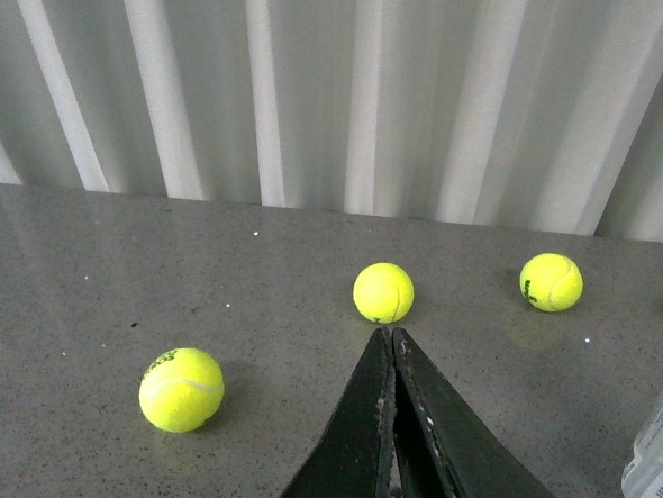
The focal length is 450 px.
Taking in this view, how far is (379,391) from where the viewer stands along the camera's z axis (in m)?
0.08

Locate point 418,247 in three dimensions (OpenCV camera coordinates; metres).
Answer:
(0.125, -0.002, 0.642)

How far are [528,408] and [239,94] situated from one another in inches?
20.97

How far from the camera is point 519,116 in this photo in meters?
0.60

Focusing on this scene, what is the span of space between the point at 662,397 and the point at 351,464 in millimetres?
344

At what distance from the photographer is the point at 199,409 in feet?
1.20

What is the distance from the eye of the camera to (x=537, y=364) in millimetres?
461

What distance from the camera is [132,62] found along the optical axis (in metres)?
0.63

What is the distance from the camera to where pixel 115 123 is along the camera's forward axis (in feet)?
2.30

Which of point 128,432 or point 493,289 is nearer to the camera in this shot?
point 128,432

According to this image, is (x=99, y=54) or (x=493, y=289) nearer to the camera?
(x=493, y=289)

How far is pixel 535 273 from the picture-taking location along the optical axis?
0.51 meters

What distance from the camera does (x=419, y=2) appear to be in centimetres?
53.8

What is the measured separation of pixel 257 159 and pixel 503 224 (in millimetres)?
400

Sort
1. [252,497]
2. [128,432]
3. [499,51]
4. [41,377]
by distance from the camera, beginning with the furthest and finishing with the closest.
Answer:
1. [499,51]
2. [41,377]
3. [128,432]
4. [252,497]

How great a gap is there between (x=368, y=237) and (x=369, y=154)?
0.394 ft

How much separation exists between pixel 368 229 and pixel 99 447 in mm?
441

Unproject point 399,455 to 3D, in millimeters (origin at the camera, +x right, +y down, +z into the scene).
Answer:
(13, 39, 83)

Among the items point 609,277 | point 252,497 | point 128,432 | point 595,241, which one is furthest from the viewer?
point 595,241

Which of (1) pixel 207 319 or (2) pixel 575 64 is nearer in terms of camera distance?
(1) pixel 207 319

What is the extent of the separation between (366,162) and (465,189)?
0.15 metres

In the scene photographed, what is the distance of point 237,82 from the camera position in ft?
2.06

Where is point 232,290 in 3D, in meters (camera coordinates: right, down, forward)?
(-0.120, 0.050, 0.546)
